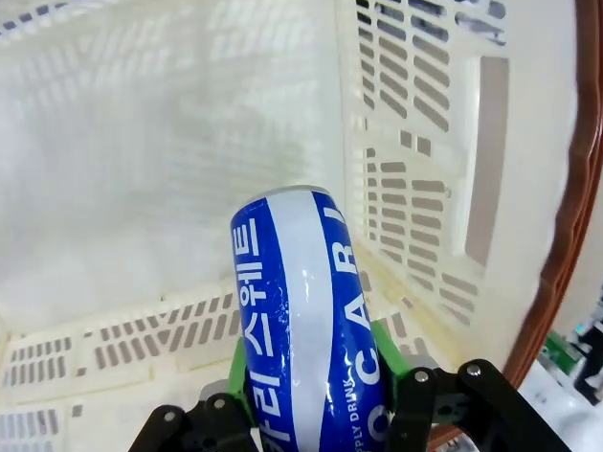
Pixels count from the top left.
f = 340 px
(1) How far are point (x=129, y=121) and the blue can at (x=306, y=331) from each other in inches?
Solution: 7.7
(2) Work out how far point (x=508, y=48) is from point (x=169, y=101). Measure in inches.
Solution: 8.1
(3) need distance point (x=280, y=267) to point (x=472, y=128)
Measure in inches.
Solution: 4.3
(4) Report the depth value at the blue can at (x=306, y=331). Measure in inches.
Solution: 4.3
(5) Relative to the camera, is point (x=253, y=72) farther off than point (x=508, y=48)? Write 1 for yes and 0 for no.
Solution: 1
(6) Determine whether point (x=169, y=101) or point (x=472, y=128) is closer to the camera.
Solution: point (x=472, y=128)
(7) what depth is point (x=129, y=121) at
Measure in inches.
Solution: 8.5
